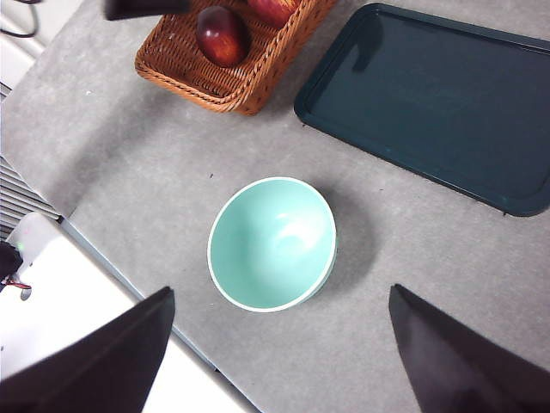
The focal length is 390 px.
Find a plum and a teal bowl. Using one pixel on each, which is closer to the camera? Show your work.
Plum: at (221, 35), depth ≈ 44.6 cm
Teal bowl: at (272, 243), depth ≈ 38.5 cm
Comparison: 38.5 < 44.6
Answer: teal bowl
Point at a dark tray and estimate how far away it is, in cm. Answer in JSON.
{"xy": [430, 98], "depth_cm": 38.1}
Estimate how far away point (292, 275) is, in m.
0.365
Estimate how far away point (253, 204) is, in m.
0.375
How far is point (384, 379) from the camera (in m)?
0.312
